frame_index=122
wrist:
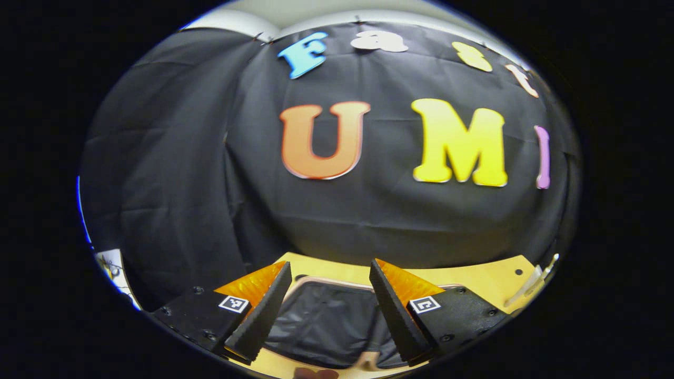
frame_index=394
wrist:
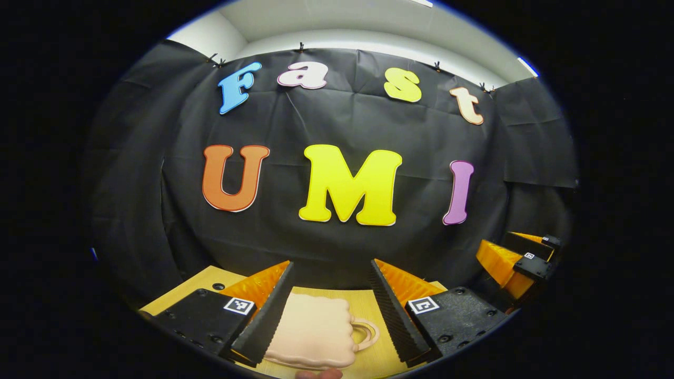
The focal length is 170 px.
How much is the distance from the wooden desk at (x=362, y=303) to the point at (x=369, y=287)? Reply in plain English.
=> Best guess: 90 mm.
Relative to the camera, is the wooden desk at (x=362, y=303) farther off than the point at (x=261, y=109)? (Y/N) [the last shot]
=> N
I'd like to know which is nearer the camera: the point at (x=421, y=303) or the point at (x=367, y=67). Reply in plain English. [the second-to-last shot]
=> That would be the point at (x=421, y=303).
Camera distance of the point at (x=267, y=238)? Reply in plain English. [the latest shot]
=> It's roughly 553 mm from the lens.
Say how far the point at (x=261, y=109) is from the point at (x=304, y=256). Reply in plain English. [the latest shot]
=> The distance is about 677 mm.
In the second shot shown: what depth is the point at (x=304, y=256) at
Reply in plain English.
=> It's 553 mm away.
